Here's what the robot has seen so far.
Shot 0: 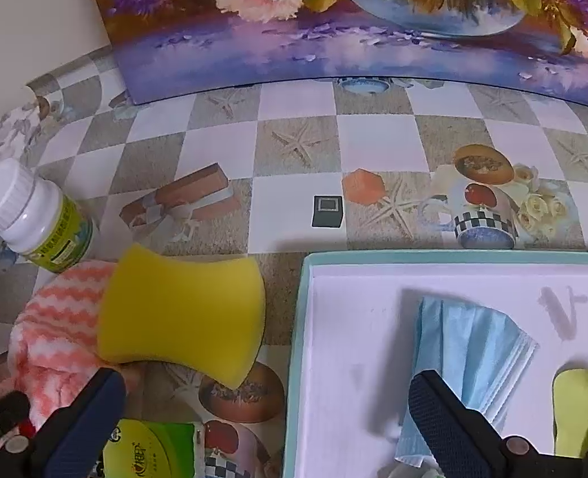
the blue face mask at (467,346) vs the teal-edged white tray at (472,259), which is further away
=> the teal-edged white tray
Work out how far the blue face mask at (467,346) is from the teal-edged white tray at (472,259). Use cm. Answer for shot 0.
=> 5.4 centimetres
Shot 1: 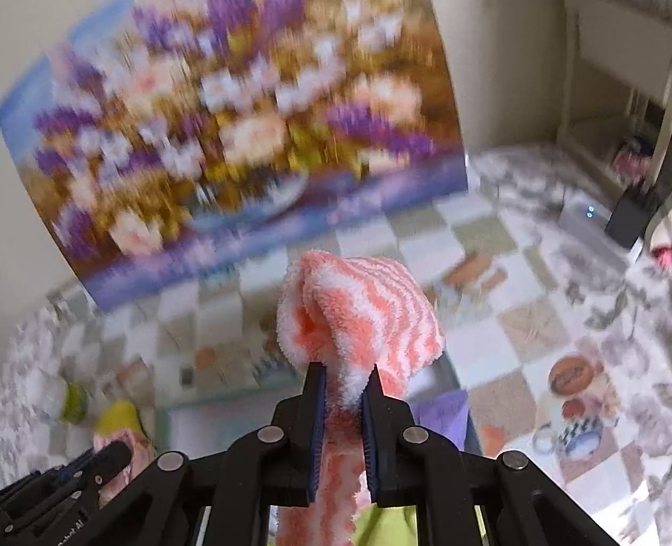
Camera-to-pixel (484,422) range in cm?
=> 24.3 centimetres
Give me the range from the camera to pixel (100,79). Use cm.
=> 26.1 centimetres
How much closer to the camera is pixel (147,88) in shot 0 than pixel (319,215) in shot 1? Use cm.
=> 9.2 centimetres
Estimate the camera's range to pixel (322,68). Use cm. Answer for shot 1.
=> 30.4 centimetres
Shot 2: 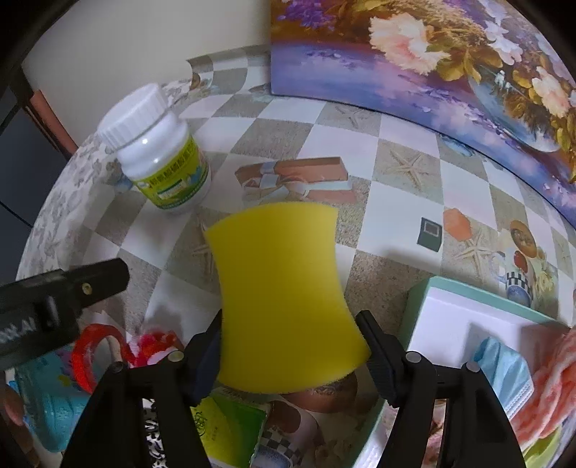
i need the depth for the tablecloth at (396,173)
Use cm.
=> 16.7 centimetres
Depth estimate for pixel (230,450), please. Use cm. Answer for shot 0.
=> 17.6 centimetres
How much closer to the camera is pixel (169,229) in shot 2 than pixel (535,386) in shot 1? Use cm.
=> 8.1 centimetres
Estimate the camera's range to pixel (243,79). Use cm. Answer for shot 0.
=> 30.7 centimetres
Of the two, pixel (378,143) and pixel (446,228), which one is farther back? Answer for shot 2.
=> pixel (378,143)
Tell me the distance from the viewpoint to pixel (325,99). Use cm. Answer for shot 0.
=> 29.1 centimetres
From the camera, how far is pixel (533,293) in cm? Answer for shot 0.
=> 19.3 centimetres
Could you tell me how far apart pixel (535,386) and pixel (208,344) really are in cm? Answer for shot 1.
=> 35.4 centimetres
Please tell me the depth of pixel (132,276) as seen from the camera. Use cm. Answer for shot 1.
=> 41.5 centimetres
